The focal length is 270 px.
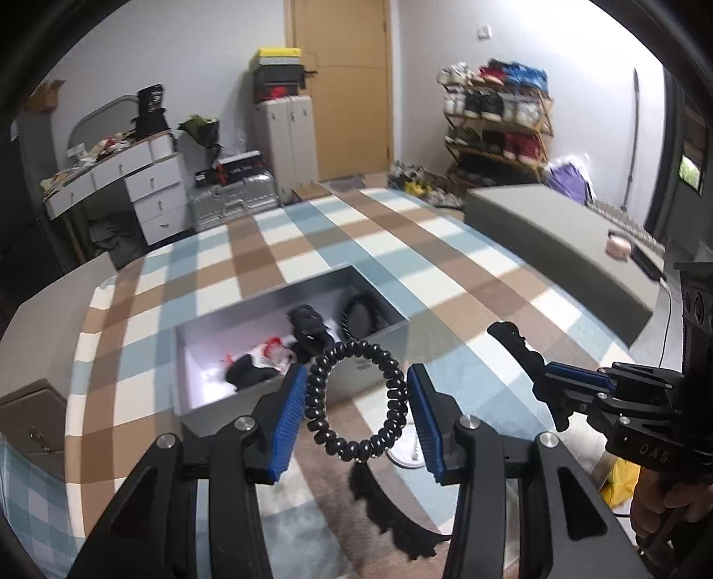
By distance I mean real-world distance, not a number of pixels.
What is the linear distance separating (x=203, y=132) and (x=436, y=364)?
6.012 feet

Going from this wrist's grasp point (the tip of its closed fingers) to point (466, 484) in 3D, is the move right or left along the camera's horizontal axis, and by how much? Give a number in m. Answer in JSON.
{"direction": "right", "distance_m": 0.028}

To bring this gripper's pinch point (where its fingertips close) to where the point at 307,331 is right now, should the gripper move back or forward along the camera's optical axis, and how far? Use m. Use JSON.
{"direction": "forward", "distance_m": 0.096}

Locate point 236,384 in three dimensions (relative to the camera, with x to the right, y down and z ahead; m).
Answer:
(-0.098, 0.065, 0.202)

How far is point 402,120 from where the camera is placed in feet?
6.680

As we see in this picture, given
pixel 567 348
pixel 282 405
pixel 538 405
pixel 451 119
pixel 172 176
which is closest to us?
pixel 282 405

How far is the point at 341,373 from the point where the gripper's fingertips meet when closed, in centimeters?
6.7

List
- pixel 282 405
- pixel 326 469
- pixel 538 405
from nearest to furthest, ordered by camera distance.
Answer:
1. pixel 282 405
2. pixel 326 469
3. pixel 538 405

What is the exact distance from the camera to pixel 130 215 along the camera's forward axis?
1264mm

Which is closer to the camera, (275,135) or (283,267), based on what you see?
(283,267)

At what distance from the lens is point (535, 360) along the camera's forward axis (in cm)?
14.7

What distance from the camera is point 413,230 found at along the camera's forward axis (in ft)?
1.491

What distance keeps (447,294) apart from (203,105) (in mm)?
2030

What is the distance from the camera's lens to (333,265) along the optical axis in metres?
0.378

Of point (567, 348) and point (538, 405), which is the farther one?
point (567, 348)

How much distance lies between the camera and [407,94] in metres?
1.823

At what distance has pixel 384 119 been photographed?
2.007 m

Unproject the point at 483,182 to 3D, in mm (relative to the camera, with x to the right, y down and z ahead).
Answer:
(731, -706, 1353)

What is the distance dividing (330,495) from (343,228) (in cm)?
40.8

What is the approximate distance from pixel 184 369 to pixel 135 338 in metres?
0.176

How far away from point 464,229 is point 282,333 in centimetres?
36.8

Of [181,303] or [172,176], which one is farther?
[172,176]

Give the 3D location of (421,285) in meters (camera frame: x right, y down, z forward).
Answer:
(0.081, -0.024, 0.338)

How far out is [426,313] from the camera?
0.299 m

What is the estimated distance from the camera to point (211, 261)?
1.347 feet

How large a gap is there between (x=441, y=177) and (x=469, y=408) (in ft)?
6.730

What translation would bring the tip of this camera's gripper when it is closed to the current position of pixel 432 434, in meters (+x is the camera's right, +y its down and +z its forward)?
(0.023, 0.005, -0.056)
